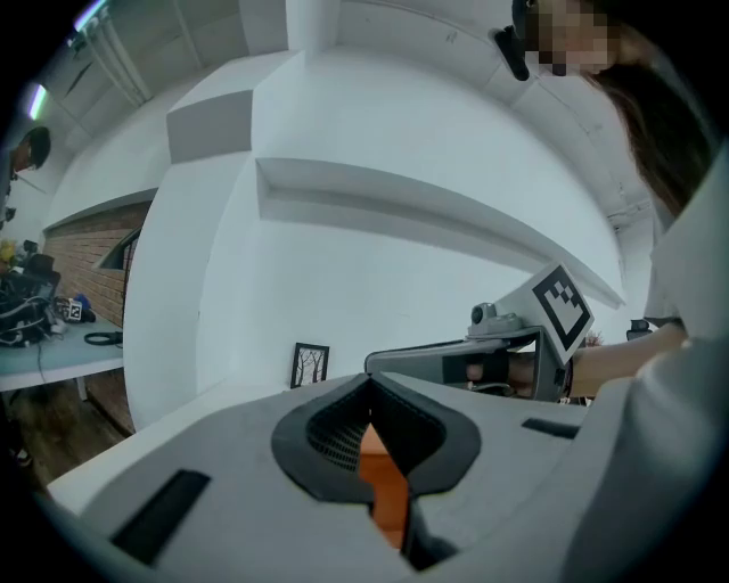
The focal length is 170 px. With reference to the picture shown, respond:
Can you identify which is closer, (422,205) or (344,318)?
(344,318)

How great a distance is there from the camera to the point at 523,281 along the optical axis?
0.72 m

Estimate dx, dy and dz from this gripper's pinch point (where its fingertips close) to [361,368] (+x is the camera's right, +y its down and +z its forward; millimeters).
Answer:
(-23, 212, 444)

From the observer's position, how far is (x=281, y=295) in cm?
54.9

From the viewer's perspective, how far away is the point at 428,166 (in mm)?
515

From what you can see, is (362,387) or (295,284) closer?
(362,387)

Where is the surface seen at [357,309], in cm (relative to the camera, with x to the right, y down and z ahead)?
(-3.0, 6.4, 58.2)

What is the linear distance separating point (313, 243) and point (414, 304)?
1.395 ft

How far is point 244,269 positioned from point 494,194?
1.01 m

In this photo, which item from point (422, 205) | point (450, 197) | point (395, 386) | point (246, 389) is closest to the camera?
point (395, 386)

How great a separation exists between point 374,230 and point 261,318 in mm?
511

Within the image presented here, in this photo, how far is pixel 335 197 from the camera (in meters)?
0.62

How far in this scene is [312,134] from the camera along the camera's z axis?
46.5 centimetres

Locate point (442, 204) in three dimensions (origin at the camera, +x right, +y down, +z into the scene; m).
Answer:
(0.299, -0.337, 0.599)

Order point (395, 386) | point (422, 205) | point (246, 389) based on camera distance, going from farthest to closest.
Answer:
1. point (422, 205)
2. point (246, 389)
3. point (395, 386)

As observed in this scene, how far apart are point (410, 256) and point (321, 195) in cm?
42.1

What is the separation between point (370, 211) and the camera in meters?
0.63

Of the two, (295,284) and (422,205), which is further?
(422,205)

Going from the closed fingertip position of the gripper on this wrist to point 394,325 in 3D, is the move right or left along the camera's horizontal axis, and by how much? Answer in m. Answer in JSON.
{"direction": "right", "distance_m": 0.093}

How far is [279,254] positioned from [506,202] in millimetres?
937

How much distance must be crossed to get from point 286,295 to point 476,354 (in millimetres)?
566

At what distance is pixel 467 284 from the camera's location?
2.169 feet

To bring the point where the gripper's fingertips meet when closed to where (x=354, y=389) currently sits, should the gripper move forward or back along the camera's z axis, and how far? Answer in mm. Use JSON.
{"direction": "back", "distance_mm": 25}

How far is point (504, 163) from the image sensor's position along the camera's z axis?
23.88 inches

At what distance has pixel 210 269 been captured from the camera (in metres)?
0.35

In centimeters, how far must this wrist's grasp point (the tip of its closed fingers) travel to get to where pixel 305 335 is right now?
49.1

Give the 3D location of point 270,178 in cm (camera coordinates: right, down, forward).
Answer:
(-35.8, -42.2, 53.0)
